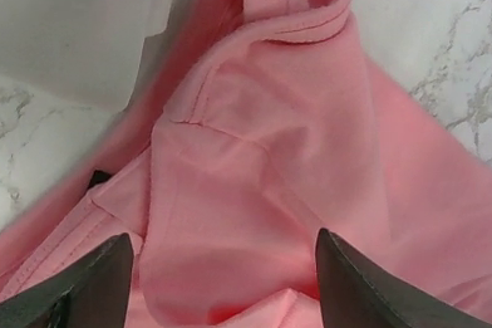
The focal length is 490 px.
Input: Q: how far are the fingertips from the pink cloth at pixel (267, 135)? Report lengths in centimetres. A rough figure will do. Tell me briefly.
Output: Roughly 5 centimetres.
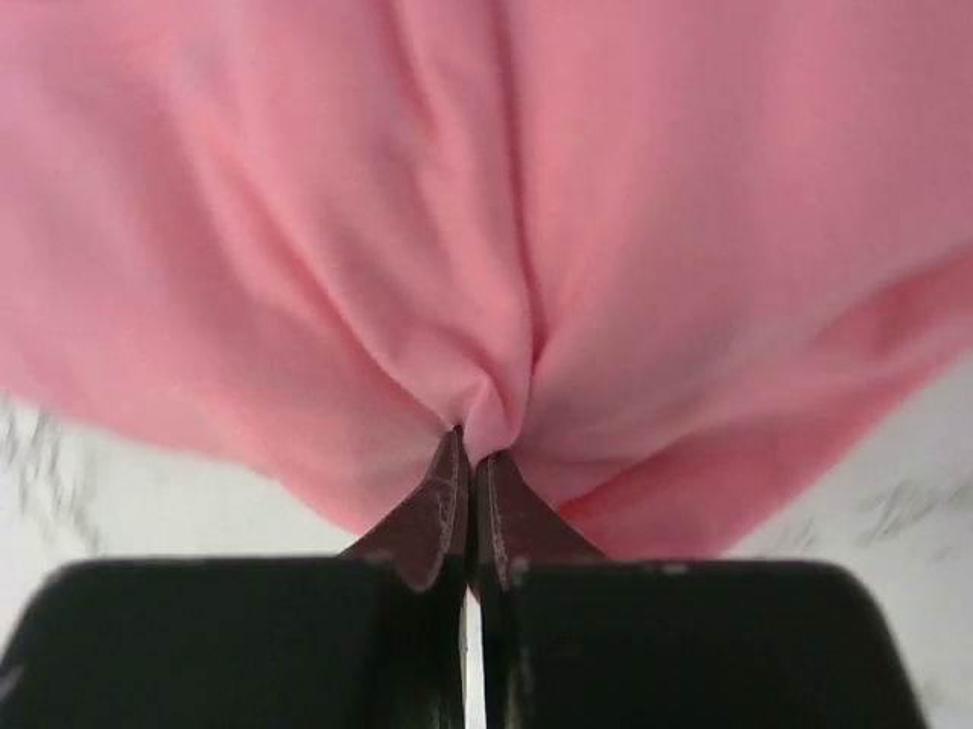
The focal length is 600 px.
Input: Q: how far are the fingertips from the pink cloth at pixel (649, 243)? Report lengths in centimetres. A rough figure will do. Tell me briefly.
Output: Roughly 6 centimetres.
